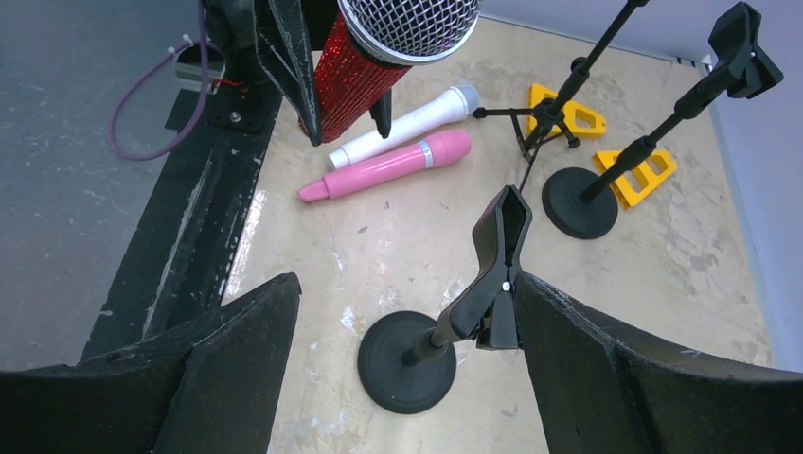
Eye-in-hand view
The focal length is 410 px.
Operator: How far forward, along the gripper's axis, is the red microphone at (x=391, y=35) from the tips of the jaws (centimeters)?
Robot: 5.8 cm
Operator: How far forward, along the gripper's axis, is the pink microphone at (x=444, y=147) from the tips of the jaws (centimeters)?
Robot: 36.7 cm
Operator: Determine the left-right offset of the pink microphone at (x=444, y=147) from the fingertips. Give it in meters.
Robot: 0.049 m right
